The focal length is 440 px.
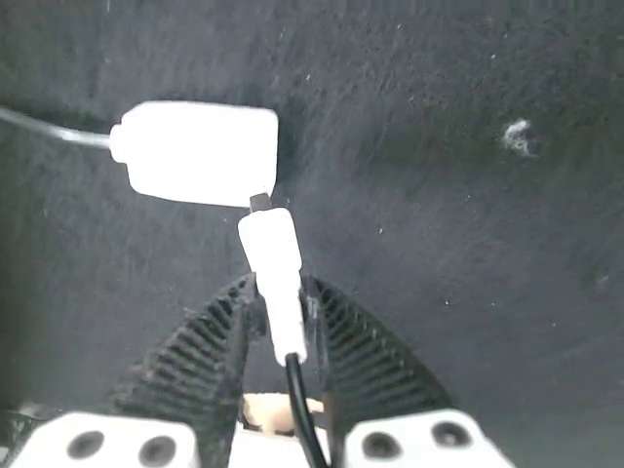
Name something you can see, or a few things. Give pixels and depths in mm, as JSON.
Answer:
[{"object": "white plug", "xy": [274, 258], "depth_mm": 121}, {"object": "socket", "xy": [195, 154], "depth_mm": 145}]

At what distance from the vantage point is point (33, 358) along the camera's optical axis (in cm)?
22.6

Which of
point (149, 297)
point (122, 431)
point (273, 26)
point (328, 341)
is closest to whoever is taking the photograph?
point (122, 431)

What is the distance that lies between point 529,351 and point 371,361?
0.465 feet

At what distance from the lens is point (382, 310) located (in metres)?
0.194

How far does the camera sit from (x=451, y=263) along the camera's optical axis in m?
0.180

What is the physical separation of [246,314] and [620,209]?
0.143 metres

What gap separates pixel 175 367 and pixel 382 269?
11.0cm

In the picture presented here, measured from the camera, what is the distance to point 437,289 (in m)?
0.186

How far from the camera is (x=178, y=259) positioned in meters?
0.187

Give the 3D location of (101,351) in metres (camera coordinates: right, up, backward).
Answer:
(-0.101, -0.061, -0.220)

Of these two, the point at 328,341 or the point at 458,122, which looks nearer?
the point at 328,341

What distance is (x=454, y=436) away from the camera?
0.076m

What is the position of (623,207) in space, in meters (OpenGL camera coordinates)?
(0.116, 0.008, -0.162)

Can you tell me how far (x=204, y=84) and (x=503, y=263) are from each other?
0.132 meters

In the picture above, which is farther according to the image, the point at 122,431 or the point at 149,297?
the point at 149,297

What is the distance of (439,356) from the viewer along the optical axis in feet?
0.676

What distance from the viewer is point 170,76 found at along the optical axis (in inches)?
5.85
